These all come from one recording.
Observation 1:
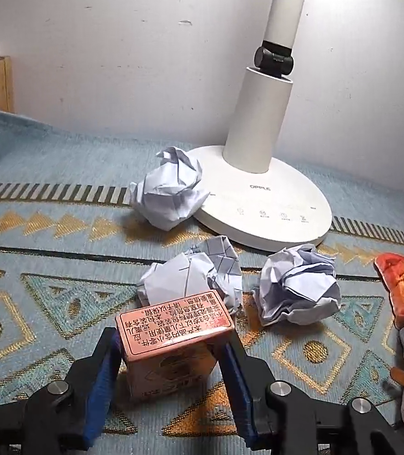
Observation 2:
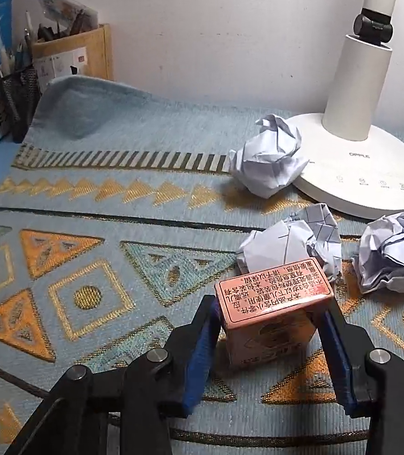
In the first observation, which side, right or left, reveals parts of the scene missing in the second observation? Right
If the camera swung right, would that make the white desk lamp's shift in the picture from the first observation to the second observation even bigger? No
